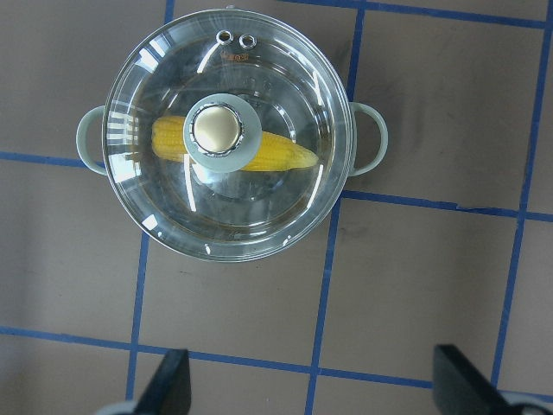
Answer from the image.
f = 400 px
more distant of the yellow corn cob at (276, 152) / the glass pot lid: the yellow corn cob
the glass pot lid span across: 9.4in
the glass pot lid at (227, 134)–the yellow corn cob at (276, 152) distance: 4.3in
